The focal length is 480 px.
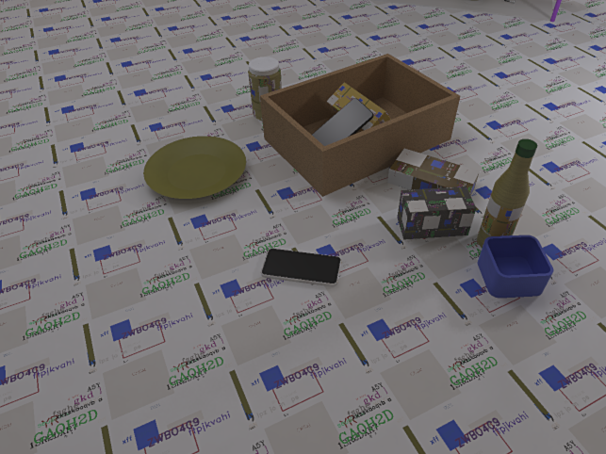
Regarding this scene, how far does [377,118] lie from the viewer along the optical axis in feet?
3.507

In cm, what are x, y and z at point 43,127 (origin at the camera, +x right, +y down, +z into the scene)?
(-66.7, -25.6, 126.3)

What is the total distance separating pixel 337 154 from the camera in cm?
98.9

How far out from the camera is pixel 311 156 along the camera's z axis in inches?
39.85

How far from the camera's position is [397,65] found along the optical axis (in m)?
1.221

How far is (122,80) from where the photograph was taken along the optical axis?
1.429m

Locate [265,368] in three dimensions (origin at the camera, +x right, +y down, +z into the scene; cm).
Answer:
(-5.8, 22.3, 76.2)

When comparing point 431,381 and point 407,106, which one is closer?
point 431,381

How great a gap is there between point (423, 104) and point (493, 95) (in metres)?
0.266

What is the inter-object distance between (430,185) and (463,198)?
0.357ft

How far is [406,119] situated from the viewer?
40.95 inches

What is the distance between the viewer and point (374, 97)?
1306mm

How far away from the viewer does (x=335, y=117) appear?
109.8 centimetres

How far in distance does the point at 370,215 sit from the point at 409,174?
0.416ft

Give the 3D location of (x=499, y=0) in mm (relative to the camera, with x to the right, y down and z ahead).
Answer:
(736, -849, 1787)

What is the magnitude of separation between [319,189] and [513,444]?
597 mm

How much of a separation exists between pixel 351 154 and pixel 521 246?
379mm

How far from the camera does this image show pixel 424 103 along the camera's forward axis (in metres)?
1.189

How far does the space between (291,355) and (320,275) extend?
16.5 cm
